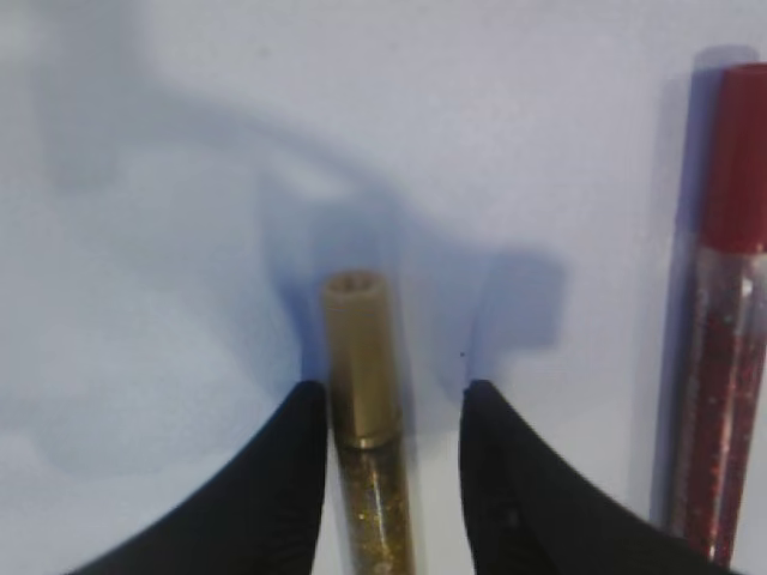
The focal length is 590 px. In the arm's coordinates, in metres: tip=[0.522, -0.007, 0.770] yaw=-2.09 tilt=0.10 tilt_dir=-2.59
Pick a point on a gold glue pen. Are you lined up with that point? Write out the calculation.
Gold glue pen: at (362, 407)
Going straight down, the gripper lands at: (395, 423)
Error right in the picture ≈ -0.007 m
Error up in the picture ≈ 0.008 m
Picture right, in the arm's axes = (cos(yaw), sin(yaw)) = (cos(-2.09), sin(-2.09)) = (-0.496, -0.868)
Picture up, in the arm's axes = (-sin(yaw), cos(yaw)) = (0.868, -0.496)
Move = error right · picture right + error up · picture up = -0.007 · (-0.496, -0.868) + 0.008 · (0.868, -0.496) = (0.010, 0.002) m
New position = tip + move = (0.522, -0.007) + (0.010, 0.002) = (0.532, -0.005) m
Length of the move = √(0.010² + 0.002²) = 0.010 m
Lined up (within 0.02 m)? 0.010 < 0.02, so yes
